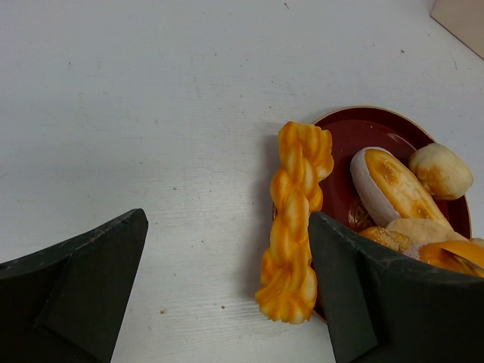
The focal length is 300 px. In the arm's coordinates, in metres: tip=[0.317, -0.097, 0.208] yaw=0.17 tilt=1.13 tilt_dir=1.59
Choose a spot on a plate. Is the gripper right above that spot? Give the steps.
Plate: pixel (357, 128)
Going straight down, the gripper lands at: (180, 235)
Gap right in the image: about 0.240 m
Gap up in the image: about 0.154 m
Image right, in the arm's axes = (cos(yaw), sin(yaw)) = (cos(0.17), sin(0.17)) = (0.986, 0.169)
Image up, in the arm's axes = (-sin(yaw), cos(yaw)) = (-0.169, 0.986)
Move = gap right * image right + gap up * image up = 0.240 * (0.986, 0.169) + 0.154 * (-0.169, 0.986) = (0.211, 0.192) m
Goal = tip + move = (0.317, -0.097) + (0.211, 0.192) = (0.528, 0.095) m
Length of the move = sqrt(0.211^2 + 0.192^2) = 0.285 m
Lined up (within 0.02 m)? 0.285 >= 0.02, so no
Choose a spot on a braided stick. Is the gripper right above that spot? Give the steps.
Braided stick: pixel (286, 295)
Going straight down, the gripper lands at: (180, 235)
Gap right in the image: about 0.102 m
Gap up in the image: about -0.060 m
Image right, in the arm's axes = (cos(yaw), sin(yaw)) = (cos(0.17), sin(0.17)) = (0.986, 0.169)
Image up, in the arm's axes = (-sin(yaw), cos(yaw)) = (-0.169, 0.986)
Move = gap right * image right + gap up * image up = 0.102 * (0.986, 0.169) + (-0.060) * (-0.169, 0.986) = (0.111, -0.042) m
Goal = tip + move = (0.317, -0.097) + (0.111, -0.042) = (0.428, -0.139) m
Length of the move = sqrt(0.111^2 + (-0.042)^2) = 0.119 m
Lined up (within 0.02 m)? 0.119 >= 0.02, so no
